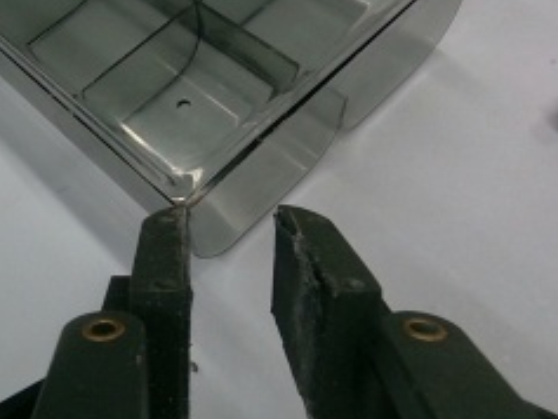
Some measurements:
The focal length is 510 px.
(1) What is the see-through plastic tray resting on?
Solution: The see-through plastic tray is on a plain white surface.
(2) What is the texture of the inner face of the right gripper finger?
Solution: Rough and worn
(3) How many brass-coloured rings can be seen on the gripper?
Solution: Two
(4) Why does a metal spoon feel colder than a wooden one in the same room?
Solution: Metal conducts heat away from your hand faster than wood does.
(5) Judging from the image, how far is the box at x=165, y=22 from point x=189, y=128 in inches? A rough figure will do. Answer in JSON.
Solution: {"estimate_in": 2}
